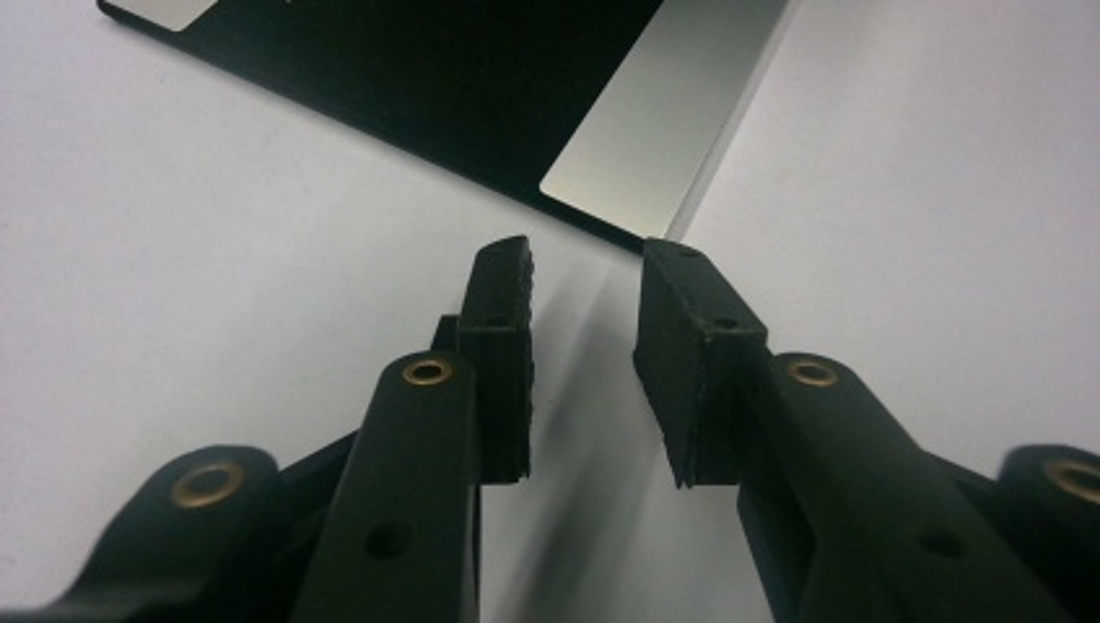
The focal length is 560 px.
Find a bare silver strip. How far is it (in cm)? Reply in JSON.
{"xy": [629, 172], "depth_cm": 12.9}
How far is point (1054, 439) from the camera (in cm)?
10.4
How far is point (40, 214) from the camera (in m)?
0.12
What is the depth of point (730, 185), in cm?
12.8
